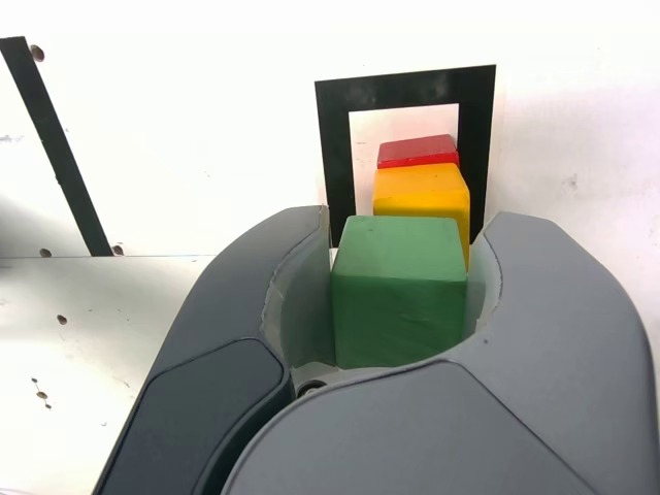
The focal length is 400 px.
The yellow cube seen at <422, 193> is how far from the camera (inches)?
about 6.6 inches
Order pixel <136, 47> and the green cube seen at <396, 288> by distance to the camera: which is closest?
the green cube seen at <396, 288>
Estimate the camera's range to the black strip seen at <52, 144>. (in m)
about 0.269 meters
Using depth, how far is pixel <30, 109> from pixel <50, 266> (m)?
about 0.125 meters
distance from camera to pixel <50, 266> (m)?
about 0.320 meters
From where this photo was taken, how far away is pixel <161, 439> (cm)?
about 6.1 centimeters
